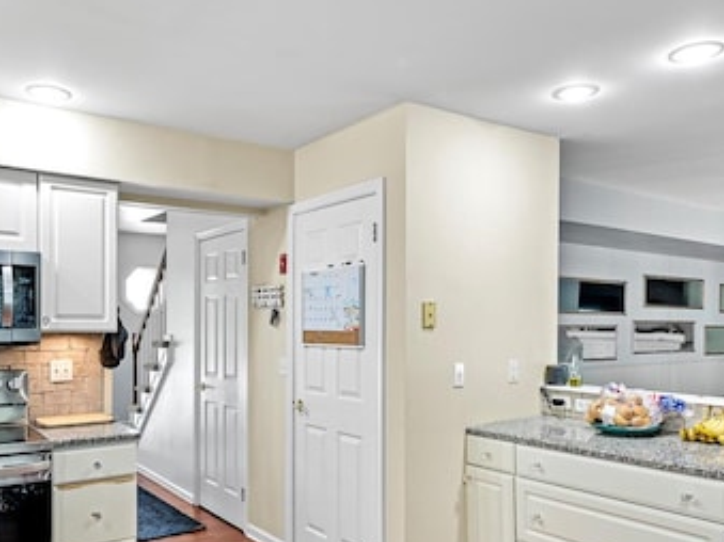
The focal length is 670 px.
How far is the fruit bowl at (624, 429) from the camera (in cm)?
312.5
